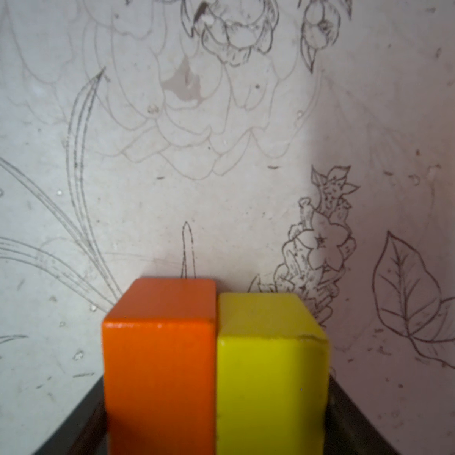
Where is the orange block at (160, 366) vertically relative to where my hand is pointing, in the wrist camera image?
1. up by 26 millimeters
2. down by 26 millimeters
1

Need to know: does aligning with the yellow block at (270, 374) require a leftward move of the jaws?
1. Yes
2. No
2

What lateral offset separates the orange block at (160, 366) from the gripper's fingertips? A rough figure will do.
Left by 15 millimeters

